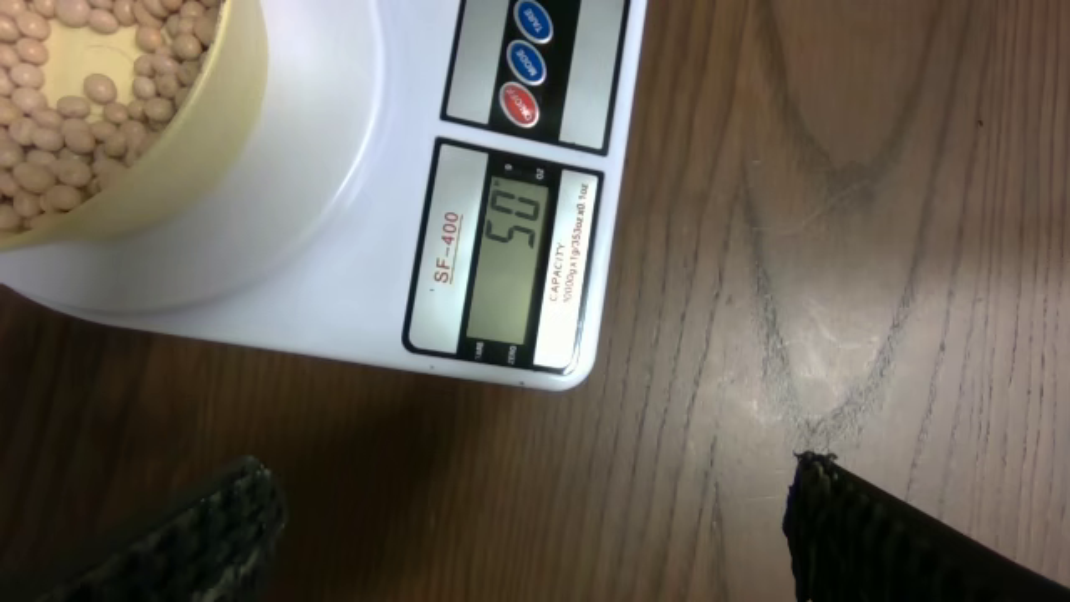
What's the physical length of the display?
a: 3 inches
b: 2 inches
b
